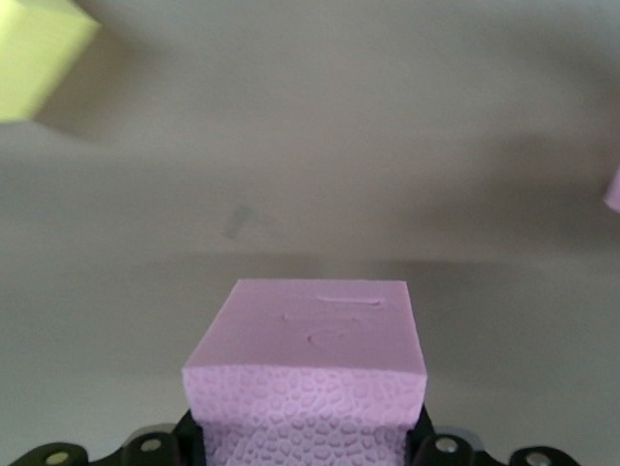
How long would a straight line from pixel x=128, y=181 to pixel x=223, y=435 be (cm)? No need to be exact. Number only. 17
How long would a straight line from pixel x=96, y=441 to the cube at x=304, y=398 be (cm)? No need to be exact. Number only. 24
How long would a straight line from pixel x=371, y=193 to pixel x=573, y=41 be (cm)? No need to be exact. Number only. 12
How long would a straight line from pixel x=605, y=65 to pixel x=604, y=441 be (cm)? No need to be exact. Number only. 22
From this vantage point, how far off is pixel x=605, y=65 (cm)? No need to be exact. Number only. 23
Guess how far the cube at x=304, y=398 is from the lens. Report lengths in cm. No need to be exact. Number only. 12
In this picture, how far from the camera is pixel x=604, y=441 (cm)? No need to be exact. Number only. 29
